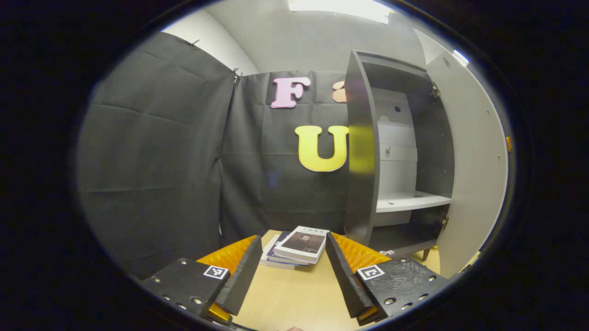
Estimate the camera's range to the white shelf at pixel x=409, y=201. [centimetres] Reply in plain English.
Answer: I'd say 39.1 cm.
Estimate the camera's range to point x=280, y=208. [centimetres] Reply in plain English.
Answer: I'd say 95.5 cm.
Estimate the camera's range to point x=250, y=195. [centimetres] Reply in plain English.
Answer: I'd say 97.8 cm.
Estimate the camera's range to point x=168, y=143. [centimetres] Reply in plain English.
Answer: I'd say 54.8 cm.
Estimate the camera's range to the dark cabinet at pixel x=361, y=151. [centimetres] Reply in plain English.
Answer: I'd say 48.3 cm.
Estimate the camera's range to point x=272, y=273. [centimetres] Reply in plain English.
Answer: I'd say 43.7 cm.
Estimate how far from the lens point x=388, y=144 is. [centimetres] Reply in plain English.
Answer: That's 63.4 cm.
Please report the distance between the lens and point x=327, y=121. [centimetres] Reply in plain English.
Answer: I'd estimate 95.8 cm.
